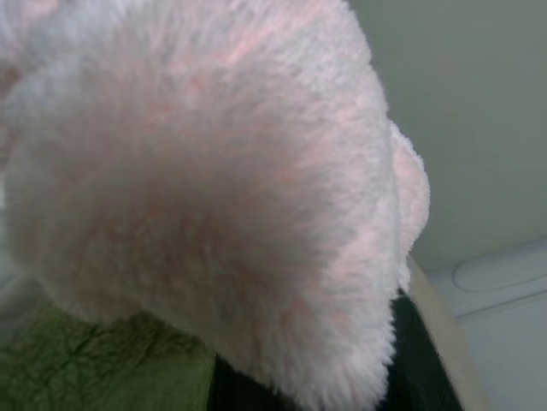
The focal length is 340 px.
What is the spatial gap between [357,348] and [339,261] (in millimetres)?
14

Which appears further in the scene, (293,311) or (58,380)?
(58,380)

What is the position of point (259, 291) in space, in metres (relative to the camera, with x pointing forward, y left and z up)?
(0.055, 0.002, -0.014)

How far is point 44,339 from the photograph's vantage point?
75mm

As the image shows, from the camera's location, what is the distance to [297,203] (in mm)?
56

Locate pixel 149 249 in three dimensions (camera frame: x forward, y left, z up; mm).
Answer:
(61, 22, -8)

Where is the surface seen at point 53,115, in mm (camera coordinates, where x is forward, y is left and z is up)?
(63, 42, 17)

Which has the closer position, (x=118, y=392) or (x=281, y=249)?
(x=281, y=249)

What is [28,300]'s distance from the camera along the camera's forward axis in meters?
0.076

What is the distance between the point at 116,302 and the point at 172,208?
0.024m

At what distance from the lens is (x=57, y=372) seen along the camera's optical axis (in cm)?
7.5

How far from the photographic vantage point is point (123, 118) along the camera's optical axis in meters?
0.061

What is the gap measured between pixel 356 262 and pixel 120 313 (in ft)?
0.159

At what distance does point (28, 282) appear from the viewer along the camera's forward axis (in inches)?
3.01

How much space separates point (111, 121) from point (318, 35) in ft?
0.132

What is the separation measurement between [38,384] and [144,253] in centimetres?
4.3

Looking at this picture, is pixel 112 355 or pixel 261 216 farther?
pixel 112 355

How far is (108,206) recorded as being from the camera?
63 mm

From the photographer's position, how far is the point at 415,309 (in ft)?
0.202

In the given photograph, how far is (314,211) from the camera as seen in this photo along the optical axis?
55mm
